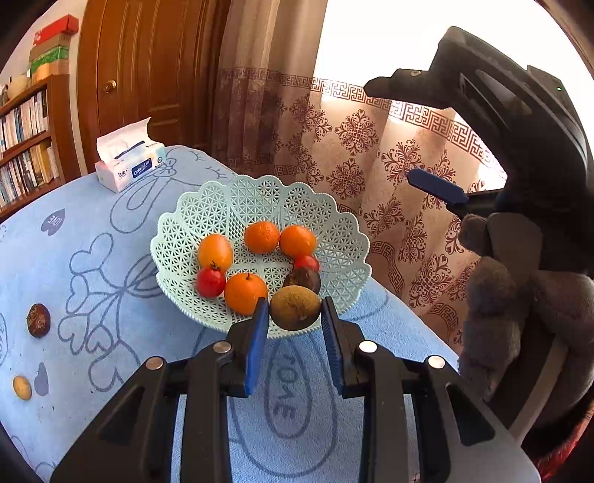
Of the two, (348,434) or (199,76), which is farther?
(199,76)

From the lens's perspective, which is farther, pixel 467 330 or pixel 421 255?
pixel 421 255

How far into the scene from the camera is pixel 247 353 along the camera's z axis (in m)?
0.075

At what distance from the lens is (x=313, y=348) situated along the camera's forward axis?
191 millimetres

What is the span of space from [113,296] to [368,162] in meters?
0.689

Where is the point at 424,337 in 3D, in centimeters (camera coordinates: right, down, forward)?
(14.3, 10.2, 20.9)

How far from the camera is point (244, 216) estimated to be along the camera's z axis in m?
0.291

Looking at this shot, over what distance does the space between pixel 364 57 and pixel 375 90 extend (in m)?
0.582

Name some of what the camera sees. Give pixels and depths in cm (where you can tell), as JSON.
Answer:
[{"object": "dark round fruit", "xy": [38, 320]}, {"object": "pale green lattice basket", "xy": [260, 193], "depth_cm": 29.6}, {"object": "brown-green kiwi-like fruit", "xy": [294, 307], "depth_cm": 11.4}, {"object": "tissue pack", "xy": [128, 164], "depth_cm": 30.3}, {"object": "blue tablecloth", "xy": [56, 260]}]

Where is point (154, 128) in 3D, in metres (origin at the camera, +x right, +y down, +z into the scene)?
(-0.760, -0.630, 0.944)

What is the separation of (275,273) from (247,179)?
130 millimetres

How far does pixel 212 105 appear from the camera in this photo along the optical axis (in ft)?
3.428

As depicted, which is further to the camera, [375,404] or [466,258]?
[466,258]

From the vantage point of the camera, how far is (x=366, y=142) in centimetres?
61.3

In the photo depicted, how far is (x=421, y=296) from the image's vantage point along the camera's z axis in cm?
42.8

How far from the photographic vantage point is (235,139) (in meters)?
0.875

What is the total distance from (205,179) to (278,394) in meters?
0.344

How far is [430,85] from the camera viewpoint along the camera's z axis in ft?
0.239
